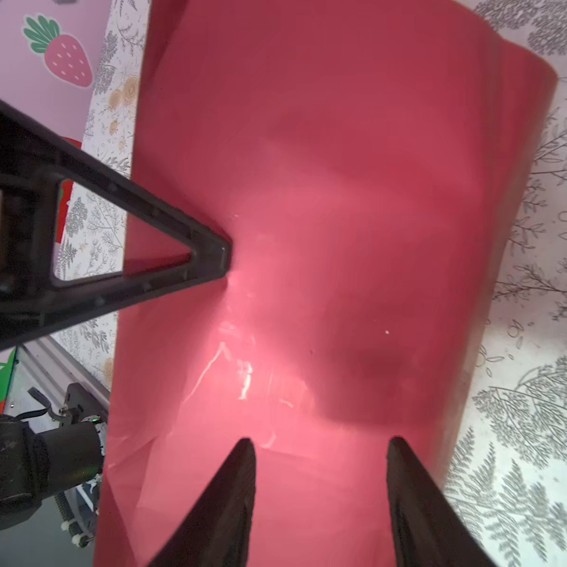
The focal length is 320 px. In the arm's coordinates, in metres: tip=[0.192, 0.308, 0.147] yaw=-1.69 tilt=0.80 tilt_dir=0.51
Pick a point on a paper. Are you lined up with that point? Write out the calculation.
Paper: at (339, 196)
Going straight down, the gripper lands at: (425, 385)
Error right in the image ~ -0.002 m
Error up in the image ~ 0.084 m
Image right, in the arm's axes = (cos(yaw), sin(yaw)) = (cos(-1.69), sin(-1.69)) = (-0.119, -0.993)
Image up, in the arm's axes = (-sin(yaw), cos(yaw)) = (0.993, -0.119)
Move = error right * image right + error up * image up = -0.002 * (-0.119, -0.993) + 0.084 * (0.993, -0.119) = (0.084, -0.008) m
Target = tip + move = (0.192, 0.308) + (0.084, -0.008) = (0.276, 0.300) m
Distance to move = sqrt(0.084**2 + (-0.008)**2) = 0.084 m
Lined up (within 0.02 m)? 0.084 >= 0.02, so no
